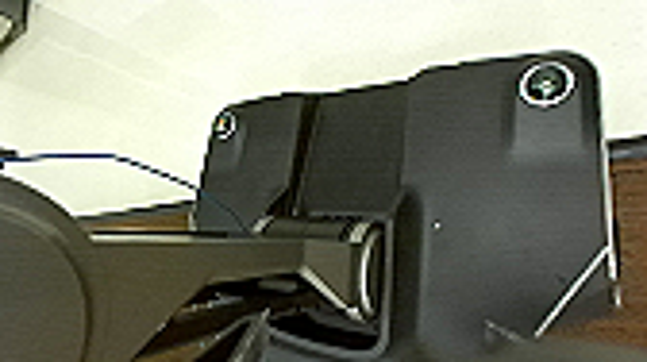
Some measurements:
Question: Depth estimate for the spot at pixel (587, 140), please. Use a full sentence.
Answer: The range from the camera to the spot at pixel (587, 140) is 39.1 centimetres.

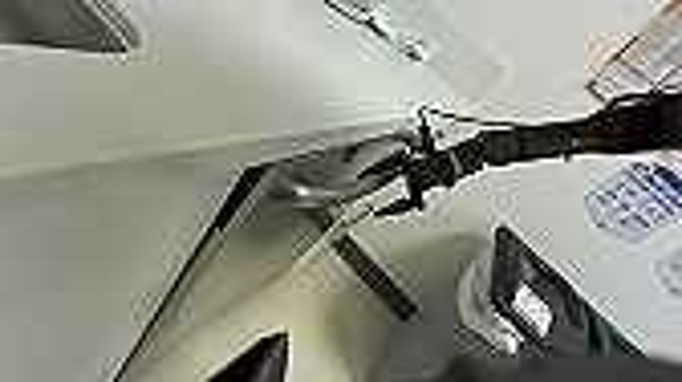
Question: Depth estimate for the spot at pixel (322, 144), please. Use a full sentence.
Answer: The range from the camera to the spot at pixel (322, 144) is 43.6 centimetres.

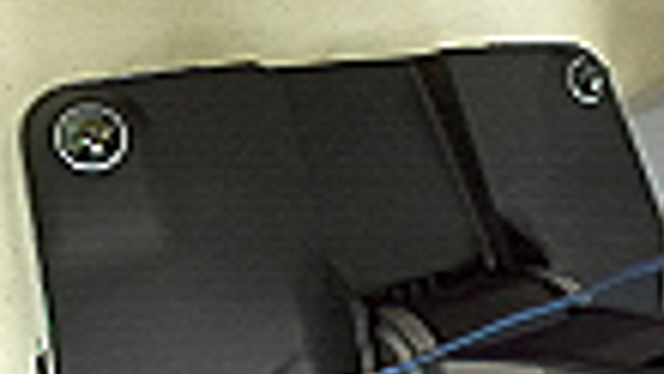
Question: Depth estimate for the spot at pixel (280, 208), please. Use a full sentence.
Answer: The range from the camera to the spot at pixel (280, 208) is 46.4 centimetres.

